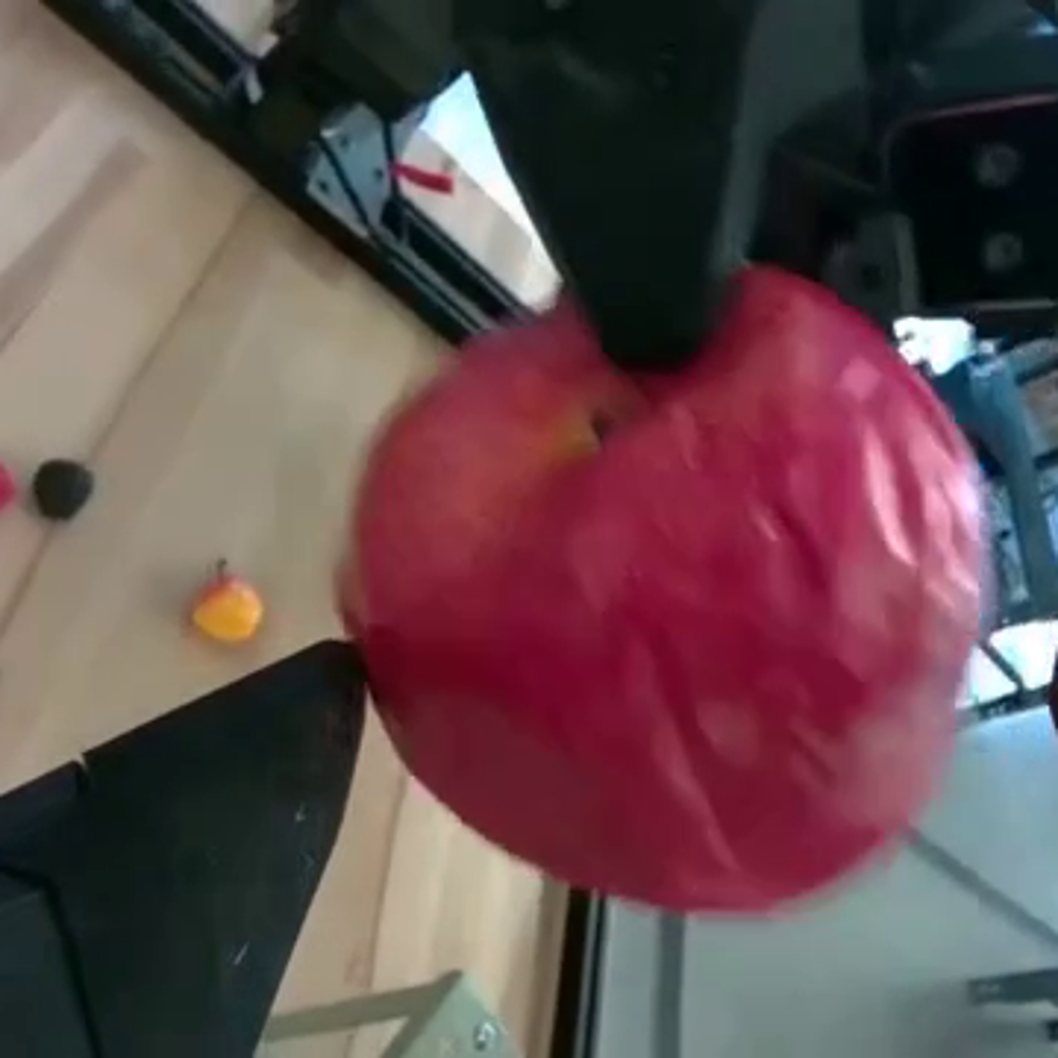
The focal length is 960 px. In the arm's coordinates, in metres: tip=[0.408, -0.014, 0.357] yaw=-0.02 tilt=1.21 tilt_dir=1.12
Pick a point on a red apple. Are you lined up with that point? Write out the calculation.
Red apple: at (665, 601)
Spot straight below the gripper: (738, 685)
Offset right in the picture ~ -0.023 m
Offset up in the picture ~ -0.003 m
Picture right, in the arm's axes = (cos(yaw), sin(yaw)) = (cos(-0.02), sin(-0.02)) = (1.000, -0.020)
Picture up, in the arm's axes = (-sin(yaw), cos(yaw)) = (0.020, 1.000)
Move = offset right * picture right + offset up * picture up = -0.023 * (1.000, -0.020) + (-0.003) * (0.020, 1.000) = (-0.023, -0.003) m
New position = tip + move = (0.408, -0.014) + (-0.023, -0.003) = (0.385, -0.017) m
Distance to move = sqrt((-0.023)**2 + (-0.003)**2) = 0.023 m
Lined up (within 0.02 m)? 0.023 >= 0.02, so no
